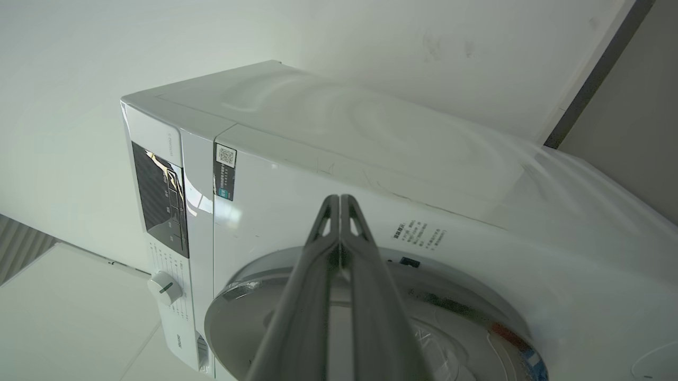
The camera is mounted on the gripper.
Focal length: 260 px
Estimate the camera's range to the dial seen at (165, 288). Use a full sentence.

The picture puts the dial seen at (165, 288) at a depth of 41.0 cm.

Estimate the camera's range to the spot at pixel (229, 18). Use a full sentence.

The picture puts the spot at pixel (229, 18) at a depth of 77.4 cm.

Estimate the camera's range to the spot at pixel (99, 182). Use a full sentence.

The picture puts the spot at pixel (99, 182) at a depth of 121.5 cm.

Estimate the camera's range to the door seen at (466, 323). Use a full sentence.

The picture puts the door seen at (466, 323) at a depth of 25.4 cm.

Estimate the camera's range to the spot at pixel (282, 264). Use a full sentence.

The picture puts the spot at pixel (282, 264) at a depth of 31.6 cm.

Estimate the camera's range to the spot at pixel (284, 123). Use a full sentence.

The picture puts the spot at pixel (284, 123) at a depth of 34.8 cm.

